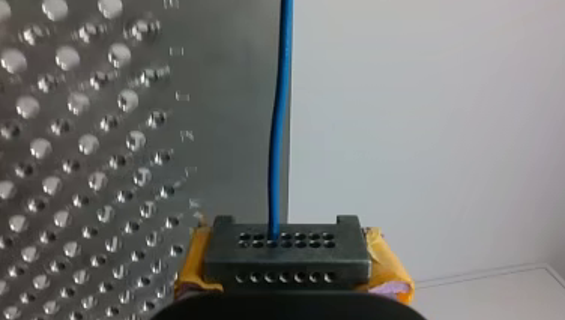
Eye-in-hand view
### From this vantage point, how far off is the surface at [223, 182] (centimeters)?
About 22.7 cm from the camera.

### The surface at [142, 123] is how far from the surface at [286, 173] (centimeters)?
That's roughly 7.6 cm.

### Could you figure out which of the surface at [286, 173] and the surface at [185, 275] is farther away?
The farther one is the surface at [286, 173].

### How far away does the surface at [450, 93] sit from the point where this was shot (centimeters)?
48.1 cm, roughly.

